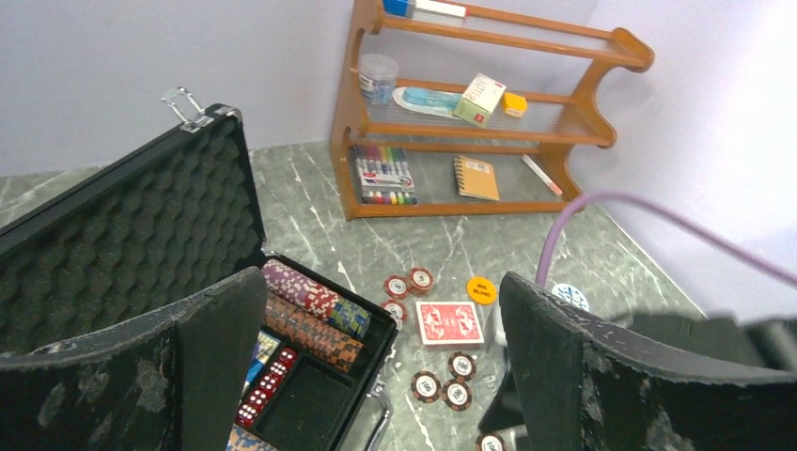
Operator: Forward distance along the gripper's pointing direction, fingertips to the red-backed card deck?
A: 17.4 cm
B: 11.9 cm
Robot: A
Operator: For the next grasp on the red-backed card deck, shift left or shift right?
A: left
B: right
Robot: B
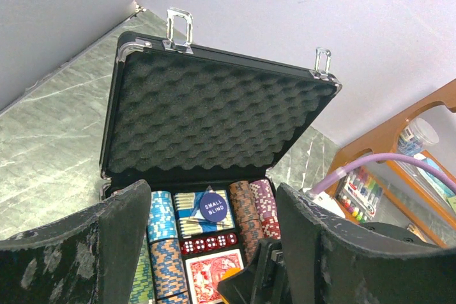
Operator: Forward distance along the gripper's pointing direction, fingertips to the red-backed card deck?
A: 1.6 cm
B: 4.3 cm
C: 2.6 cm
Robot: B
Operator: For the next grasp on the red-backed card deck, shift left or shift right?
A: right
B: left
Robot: B
